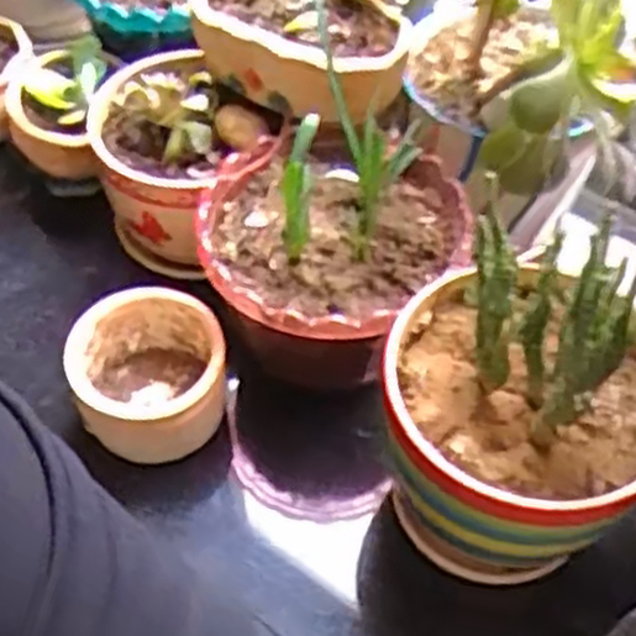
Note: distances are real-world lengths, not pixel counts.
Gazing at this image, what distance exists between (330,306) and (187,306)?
101 mm

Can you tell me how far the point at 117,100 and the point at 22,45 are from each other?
14.0cm

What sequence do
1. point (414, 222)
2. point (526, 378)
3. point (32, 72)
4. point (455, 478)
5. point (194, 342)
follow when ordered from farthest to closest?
point (32, 72)
point (194, 342)
point (414, 222)
point (526, 378)
point (455, 478)

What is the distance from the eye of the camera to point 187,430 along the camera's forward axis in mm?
509

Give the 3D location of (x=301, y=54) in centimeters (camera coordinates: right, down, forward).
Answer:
(-0.9, -15.0, 53.2)

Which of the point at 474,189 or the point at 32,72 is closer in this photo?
the point at 474,189

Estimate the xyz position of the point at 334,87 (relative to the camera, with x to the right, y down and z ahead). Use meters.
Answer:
(0.009, -0.128, 0.518)

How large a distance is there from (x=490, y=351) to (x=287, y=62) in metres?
0.215

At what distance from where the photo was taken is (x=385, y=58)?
52.9 cm

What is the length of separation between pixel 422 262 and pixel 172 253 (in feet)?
0.573

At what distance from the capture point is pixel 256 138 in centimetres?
55.7

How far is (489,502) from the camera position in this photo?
0.403 meters

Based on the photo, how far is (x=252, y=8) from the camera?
1.858 ft

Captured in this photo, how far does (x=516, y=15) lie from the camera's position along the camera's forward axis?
601 mm

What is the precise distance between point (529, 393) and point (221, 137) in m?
0.247

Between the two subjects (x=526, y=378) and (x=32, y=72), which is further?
(x=32, y=72)

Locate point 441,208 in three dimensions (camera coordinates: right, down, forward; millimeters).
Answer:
(70, -62, 532)

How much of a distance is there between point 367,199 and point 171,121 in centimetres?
13.7

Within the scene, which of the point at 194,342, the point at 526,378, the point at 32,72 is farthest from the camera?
the point at 32,72

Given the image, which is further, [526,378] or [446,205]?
[446,205]

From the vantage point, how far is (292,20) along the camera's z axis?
549mm

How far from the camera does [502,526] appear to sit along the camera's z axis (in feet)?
1.371

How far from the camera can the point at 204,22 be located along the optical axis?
561 millimetres
